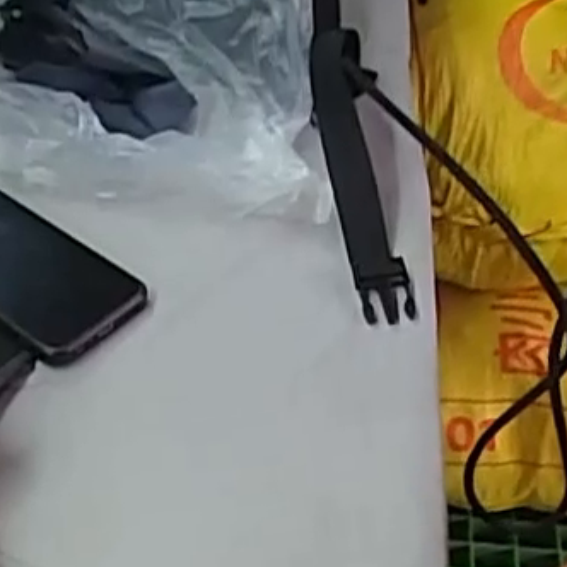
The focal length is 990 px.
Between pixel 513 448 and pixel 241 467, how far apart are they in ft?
1.931

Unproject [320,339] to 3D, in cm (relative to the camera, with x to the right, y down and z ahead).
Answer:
(2.0, 3.2, 55.5)

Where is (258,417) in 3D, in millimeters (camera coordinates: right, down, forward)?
(-13, 72, 524)

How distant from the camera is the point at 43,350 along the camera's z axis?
0.521 m

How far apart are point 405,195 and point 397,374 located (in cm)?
13.0

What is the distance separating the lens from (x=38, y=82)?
65.6cm

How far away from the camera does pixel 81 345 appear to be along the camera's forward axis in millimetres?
527

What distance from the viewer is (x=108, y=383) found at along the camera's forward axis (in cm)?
52.2

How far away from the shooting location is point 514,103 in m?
0.912

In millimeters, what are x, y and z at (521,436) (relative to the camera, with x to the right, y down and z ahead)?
(242, 159, 1025)

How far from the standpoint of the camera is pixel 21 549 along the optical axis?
44.8 cm

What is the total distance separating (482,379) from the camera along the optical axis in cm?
102.2

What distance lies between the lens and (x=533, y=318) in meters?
1.018

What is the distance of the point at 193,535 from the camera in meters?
0.470
